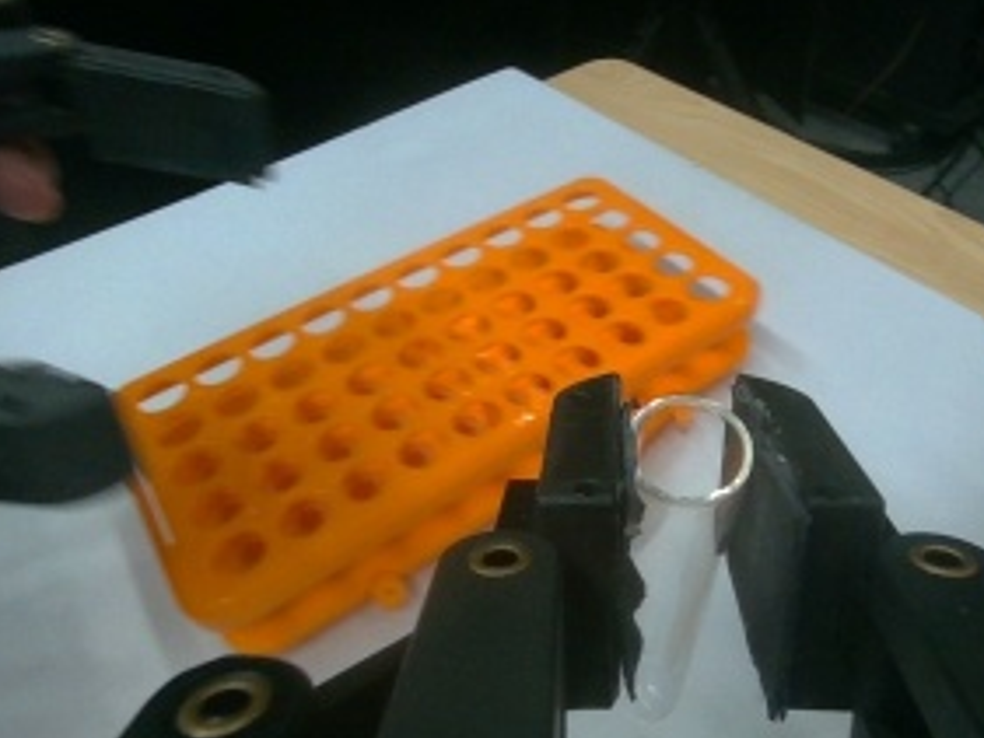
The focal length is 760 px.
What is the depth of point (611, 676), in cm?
8.1
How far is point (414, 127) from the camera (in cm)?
52.4
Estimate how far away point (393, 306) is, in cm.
32.0
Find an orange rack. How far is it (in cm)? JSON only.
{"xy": [337, 435], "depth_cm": 27.7}
